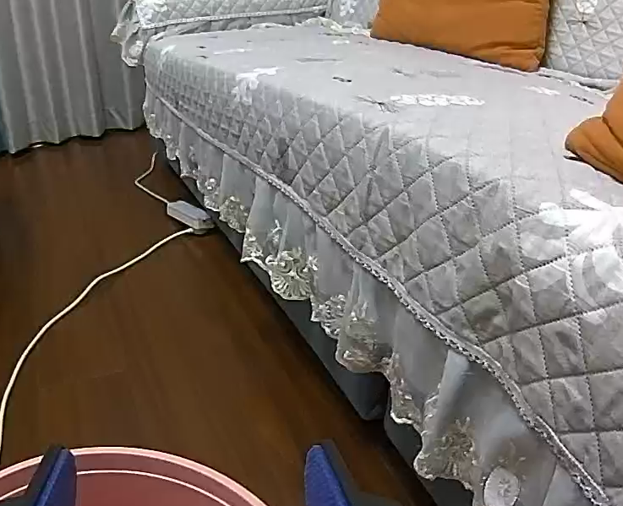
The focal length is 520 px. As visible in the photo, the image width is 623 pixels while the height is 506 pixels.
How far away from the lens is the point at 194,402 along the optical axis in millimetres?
712

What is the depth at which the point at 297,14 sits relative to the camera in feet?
5.35

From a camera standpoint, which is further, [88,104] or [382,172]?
[88,104]

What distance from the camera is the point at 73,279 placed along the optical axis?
1.00m

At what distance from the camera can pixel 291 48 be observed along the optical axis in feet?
3.35

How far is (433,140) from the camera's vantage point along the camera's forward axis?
43.1cm

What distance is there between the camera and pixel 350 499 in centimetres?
9.4

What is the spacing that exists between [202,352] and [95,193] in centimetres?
84.3

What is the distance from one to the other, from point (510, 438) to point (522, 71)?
0.81 meters

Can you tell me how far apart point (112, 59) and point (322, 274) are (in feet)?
5.66

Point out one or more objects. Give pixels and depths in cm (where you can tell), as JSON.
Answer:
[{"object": "white cable", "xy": [62, 315]}, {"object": "grey quilted sofa", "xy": [527, 247], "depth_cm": 32.9}]

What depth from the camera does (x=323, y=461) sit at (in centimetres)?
10.8

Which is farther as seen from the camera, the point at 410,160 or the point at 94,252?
the point at 94,252

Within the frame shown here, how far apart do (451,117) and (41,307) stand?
31.96 inches

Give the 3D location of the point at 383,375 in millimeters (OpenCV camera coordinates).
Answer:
(86, 137, 585)

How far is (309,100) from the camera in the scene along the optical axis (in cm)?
59.5

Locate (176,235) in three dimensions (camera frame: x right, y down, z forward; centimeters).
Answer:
(-31.0, -4.4, 117.2)

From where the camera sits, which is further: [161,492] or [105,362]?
[105,362]
